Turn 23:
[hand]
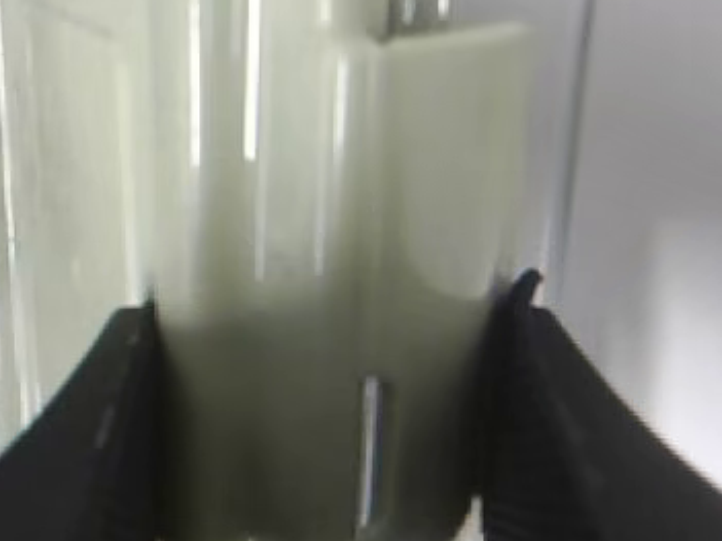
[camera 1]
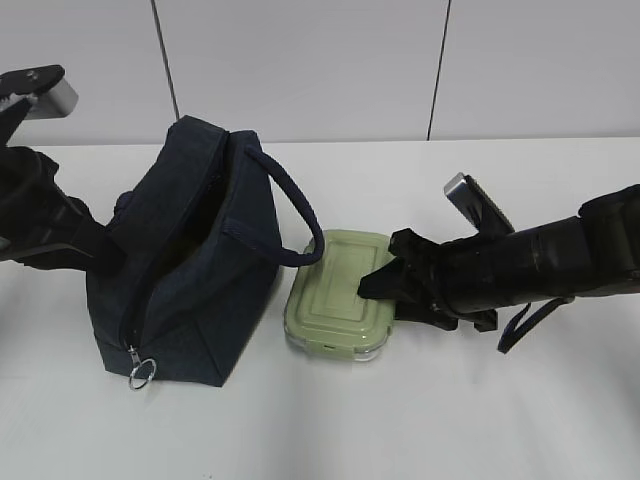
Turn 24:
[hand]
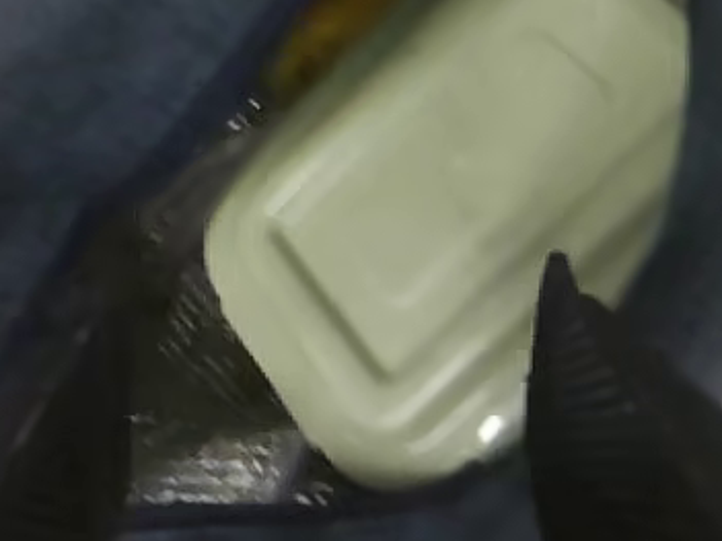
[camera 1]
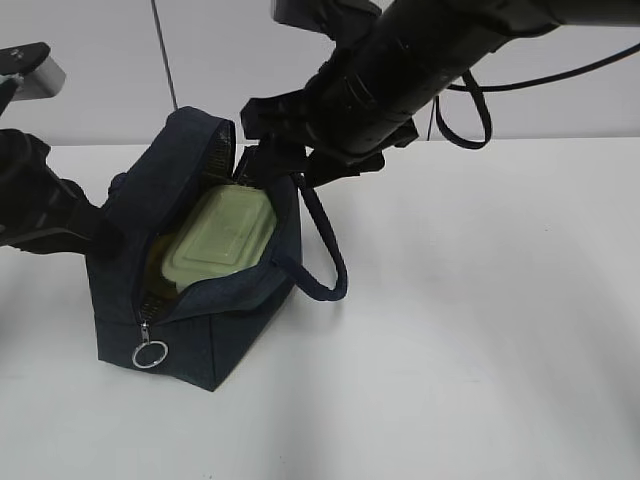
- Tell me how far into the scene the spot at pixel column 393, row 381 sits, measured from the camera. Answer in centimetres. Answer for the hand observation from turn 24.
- Depth: 21.8 cm.
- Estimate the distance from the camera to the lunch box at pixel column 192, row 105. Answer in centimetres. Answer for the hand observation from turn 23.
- 9.4 cm from the camera.
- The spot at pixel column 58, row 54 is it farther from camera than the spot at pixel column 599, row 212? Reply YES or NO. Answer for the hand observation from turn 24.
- NO.
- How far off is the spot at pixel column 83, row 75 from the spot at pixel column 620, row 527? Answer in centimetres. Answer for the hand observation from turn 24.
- approx 12.4 cm
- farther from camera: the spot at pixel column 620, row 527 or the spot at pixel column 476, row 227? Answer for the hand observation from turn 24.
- The spot at pixel column 476, row 227 is the farther one.
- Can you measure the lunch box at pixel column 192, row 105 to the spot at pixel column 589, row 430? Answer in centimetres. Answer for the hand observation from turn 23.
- I'd say 4.6 cm.
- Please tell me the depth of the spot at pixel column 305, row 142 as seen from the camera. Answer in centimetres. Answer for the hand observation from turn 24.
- The camera is 23.3 cm from the spot at pixel column 305, row 142.
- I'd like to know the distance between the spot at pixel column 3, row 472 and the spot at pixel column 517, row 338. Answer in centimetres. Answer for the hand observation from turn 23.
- Just about 5.1 cm.
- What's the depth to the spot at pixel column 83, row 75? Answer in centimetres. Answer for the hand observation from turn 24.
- About 17.8 cm from the camera.
